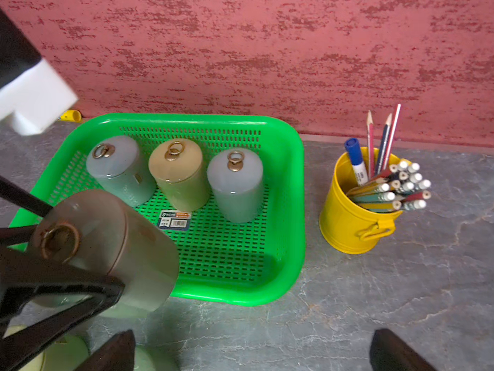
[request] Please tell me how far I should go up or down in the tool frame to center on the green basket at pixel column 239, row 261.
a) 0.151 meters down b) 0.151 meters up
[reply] a) 0.151 meters down
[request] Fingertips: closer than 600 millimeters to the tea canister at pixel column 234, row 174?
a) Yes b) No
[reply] a) Yes
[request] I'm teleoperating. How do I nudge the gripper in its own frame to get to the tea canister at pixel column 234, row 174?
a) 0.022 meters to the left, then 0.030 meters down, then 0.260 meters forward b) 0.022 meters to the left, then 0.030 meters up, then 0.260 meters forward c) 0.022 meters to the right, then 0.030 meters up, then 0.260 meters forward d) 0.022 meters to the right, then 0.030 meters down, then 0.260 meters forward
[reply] a) 0.022 meters to the left, then 0.030 meters down, then 0.260 meters forward
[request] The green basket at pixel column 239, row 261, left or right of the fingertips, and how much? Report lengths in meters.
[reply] 0.016 meters to the left
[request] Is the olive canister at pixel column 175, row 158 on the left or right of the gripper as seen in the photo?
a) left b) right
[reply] a) left
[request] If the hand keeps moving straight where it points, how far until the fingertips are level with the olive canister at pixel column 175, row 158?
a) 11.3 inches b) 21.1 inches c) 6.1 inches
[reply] a) 11.3 inches
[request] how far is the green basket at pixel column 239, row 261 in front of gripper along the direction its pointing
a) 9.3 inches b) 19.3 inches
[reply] a) 9.3 inches
